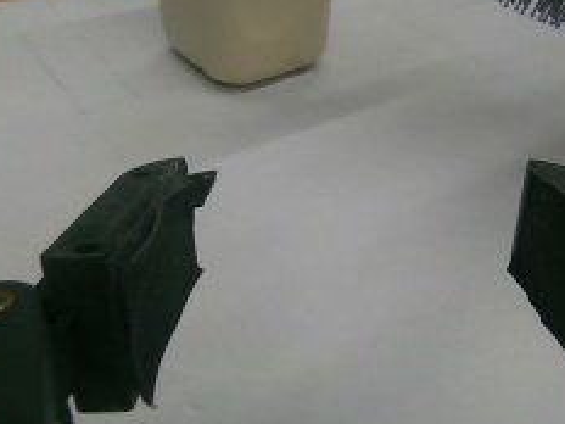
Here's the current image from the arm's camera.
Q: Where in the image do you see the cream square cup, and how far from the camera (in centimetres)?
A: (247, 1), 27.0 cm
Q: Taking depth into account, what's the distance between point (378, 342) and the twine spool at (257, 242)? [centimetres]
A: The camera can't see the twine spool from here.
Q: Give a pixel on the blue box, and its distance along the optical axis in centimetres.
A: There isn't a blue box in this view.
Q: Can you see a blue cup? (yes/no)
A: No
